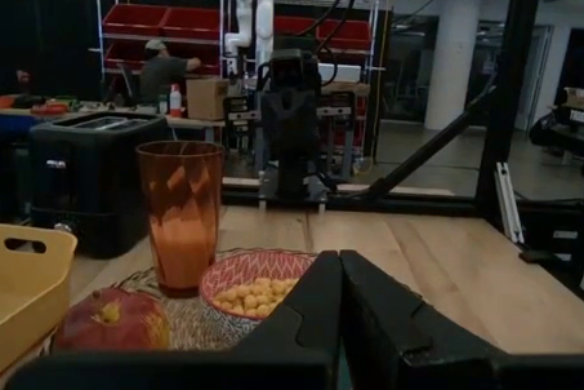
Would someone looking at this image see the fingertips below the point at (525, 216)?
Yes.

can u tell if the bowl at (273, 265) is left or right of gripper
Going by the photo, left.

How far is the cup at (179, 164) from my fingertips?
About 32.8 cm straight-line.

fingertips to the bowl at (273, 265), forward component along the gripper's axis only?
28.2 cm from the fingertips.

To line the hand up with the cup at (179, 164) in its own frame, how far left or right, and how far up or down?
To line the gripper up with the cup at (179, 164) in its own frame, it should move 13.5 cm to the left and 5.0 cm down.

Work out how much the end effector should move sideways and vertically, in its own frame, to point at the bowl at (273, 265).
Move 4.5 cm to the left and 15.2 cm down.

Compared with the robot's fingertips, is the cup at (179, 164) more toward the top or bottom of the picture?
The cup at (179, 164) is nearer the top of the picture than the robot's fingertips.

